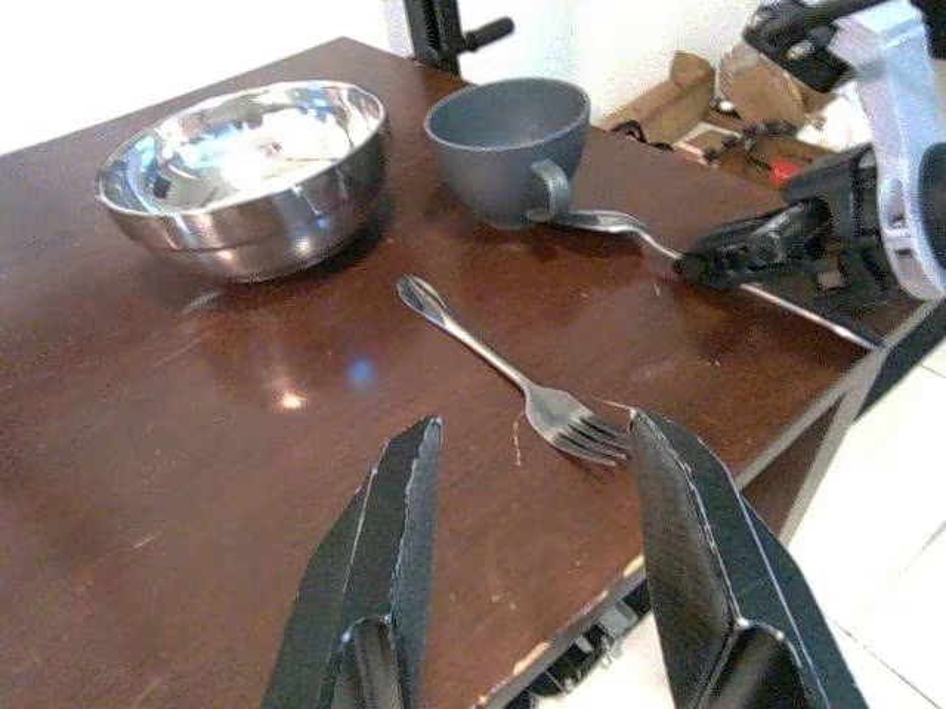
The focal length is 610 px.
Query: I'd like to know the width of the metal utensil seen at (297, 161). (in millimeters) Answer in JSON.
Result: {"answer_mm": 158}
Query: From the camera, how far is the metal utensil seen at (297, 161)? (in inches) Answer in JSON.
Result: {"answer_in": 16.6}
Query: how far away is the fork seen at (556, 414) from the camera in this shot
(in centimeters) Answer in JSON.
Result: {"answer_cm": 27.6}
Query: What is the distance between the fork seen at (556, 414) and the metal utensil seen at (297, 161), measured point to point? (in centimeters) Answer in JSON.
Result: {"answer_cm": 27.0}
